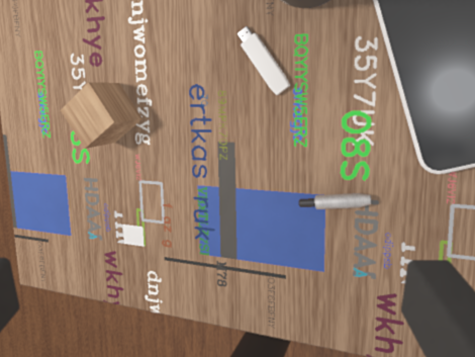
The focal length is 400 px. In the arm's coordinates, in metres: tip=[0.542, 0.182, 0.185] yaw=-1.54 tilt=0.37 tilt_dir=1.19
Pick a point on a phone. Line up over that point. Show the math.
Phone: pixel (453, 9)
Where the gripper would land: (321, 165)
Offset right in the image ≈ 0.066 m
Offset up in the image ≈ 0.087 m
Image right, in the arm's axes = (cos(yaw), sin(yaw)) = (cos(-1.54), sin(-1.54)) = (0.031, -1.000)
Image up, in the arm's axes = (-sin(yaw), cos(yaw)) = (1.000, 0.031)
Move = offset right × image right + offset up × image up = 0.066 × (0.031, -1.000) + 0.087 × (1.000, 0.031) = (0.089, -0.063) m
Target = tip + move = (0.542, 0.182) + (0.089, -0.063) = (0.631, 0.119) m
Distance to move = √(0.089² + (-0.063)²) = 0.109 m
Lined up before the move (within 0.02 m)? 0.109 ≥ 0.02, so no
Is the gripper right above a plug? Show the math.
Plug: pixel (337, 201)
Where the gripper would land: (321, 165)
Offset right in the image ≈ 0.011 m
Offset up in the image ≈ -0.020 m
Image right, in the arm's axes = (cos(yaw), sin(yaw)) = (cos(-1.54), sin(-1.54)) = (0.031, -1.000)
Image up, in the arm's axes = (-sin(yaw), cos(yaw)) = (1.000, 0.031)
Move = offset right × image right + offset up × image up = 0.011 × (0.031, -1.000) + (-0.020) × (1.000, 0.031) = (-0.020, -0.012) m
Target = tip + move = (0.542, 0.182) + (-0.020, -0.012) = (0.522, 0.170) m
Distance to move = √((-0.020)² + (-0.012)²) = 0.023 m
Lined up (within 0.02 m)? 0.023 ≥ 0.02, so no
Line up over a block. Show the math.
Block: pixel (100, 113)
Where the gripper would land: (321, 165)
Offset right in the image ≈ -0.141 m
Offset up in the image ≈ 0.031 m
Image right, in the arm's axes = (cos(yaw), sin(yaw)) = (cos(-1.54), sin(-1.54)) = (0.031, -1.000)
Image up, in the arm's axes = (-sin(yaw), cos(yaw)) = (1.000, 0.031)
Move = offset right × image right + offset up × image up = -0.141 × (0.031, -1.000) + 0.031 × (1.000, 0.031) = (0.027, 0.142) m
Target = tip + move = (0.542, 0.182) + (0.027, 0.142) = (0.569, 0.324) m
Distance to move = √(0.027² + 0.142²) = 0.145 m
Lined up before the move (within 0.02 m)? 0.145 ≥ 0.02, so no
